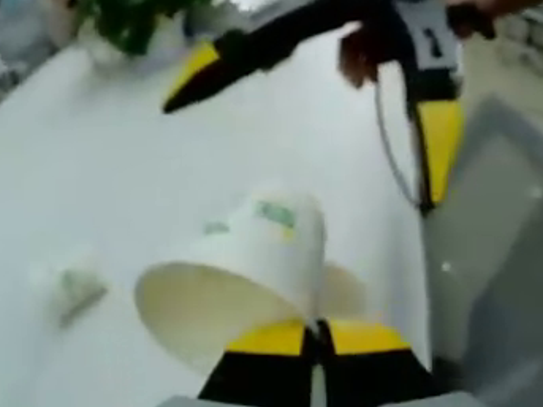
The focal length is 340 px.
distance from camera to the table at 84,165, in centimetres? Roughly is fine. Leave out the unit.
53
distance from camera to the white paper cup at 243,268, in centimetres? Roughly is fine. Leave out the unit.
10
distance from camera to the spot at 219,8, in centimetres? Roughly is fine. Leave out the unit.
73
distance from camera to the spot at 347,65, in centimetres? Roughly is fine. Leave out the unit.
24
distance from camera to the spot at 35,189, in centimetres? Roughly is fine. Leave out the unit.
50
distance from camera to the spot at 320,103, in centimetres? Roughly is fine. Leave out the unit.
57
